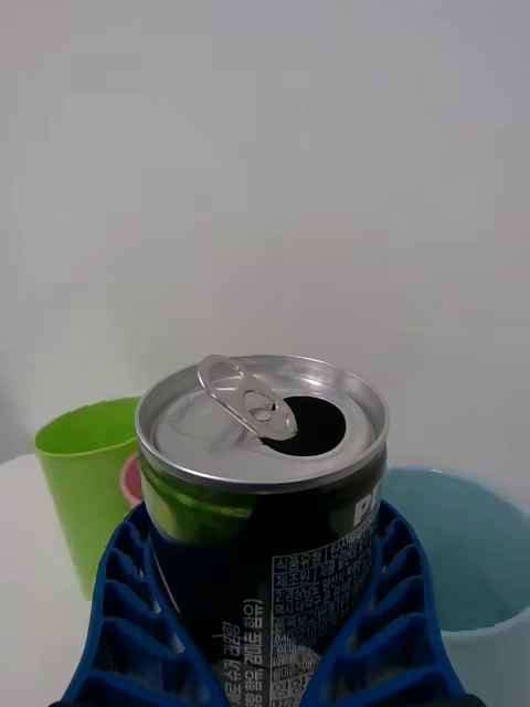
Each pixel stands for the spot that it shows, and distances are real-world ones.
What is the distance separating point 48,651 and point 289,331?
0.460 m

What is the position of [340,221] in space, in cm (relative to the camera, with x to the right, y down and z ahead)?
(6.9, -11.6, 37.2)

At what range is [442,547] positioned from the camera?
0.371m

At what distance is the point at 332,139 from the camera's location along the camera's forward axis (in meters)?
0.364

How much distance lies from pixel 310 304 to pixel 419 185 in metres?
0.136

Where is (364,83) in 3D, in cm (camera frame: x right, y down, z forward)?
(8.3, -21.8, 34.2)

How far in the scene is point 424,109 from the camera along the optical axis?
32.3cm

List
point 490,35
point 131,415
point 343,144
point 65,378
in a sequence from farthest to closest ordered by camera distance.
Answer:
1. point 65,378
2. point 131,415
3. point 343,144
4. point 490,35

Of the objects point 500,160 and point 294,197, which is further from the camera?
point 294,197

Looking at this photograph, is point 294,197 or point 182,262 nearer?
point 294,197

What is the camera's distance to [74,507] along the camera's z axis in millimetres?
516

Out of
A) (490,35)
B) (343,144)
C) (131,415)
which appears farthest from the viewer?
(131,415)

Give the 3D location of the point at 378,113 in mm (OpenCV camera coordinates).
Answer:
(93, -193, 341)

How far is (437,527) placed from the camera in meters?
0.371

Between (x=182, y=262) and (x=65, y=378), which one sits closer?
(x=182, y=262)

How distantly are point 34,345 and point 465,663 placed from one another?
79.6 cm

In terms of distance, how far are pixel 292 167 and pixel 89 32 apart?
1.023ft

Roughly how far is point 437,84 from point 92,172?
1.368 ft

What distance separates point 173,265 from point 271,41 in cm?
24.1

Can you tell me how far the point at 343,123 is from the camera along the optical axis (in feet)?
1.171

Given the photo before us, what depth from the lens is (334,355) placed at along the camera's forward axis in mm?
412

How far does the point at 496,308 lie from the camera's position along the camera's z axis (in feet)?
1.064

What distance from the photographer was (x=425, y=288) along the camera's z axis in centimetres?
34.7
